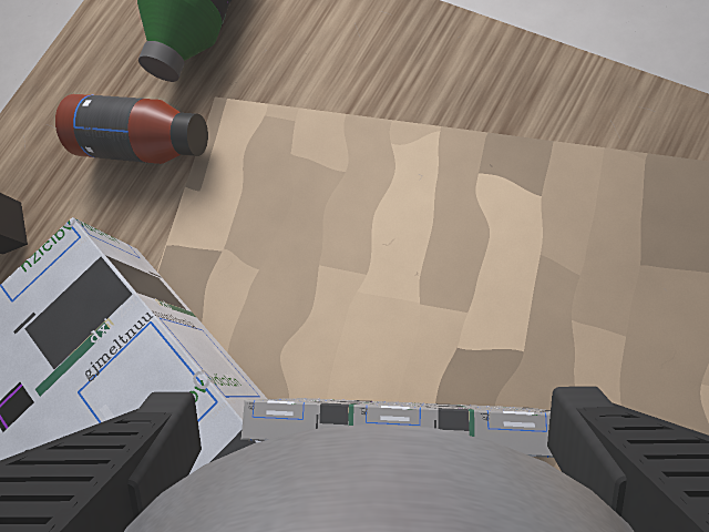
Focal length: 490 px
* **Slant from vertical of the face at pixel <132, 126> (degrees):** 68
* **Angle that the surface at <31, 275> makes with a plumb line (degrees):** 90
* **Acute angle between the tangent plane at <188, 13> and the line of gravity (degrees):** 32
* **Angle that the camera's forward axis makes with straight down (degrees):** 17
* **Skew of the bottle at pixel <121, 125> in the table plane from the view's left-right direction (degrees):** 10
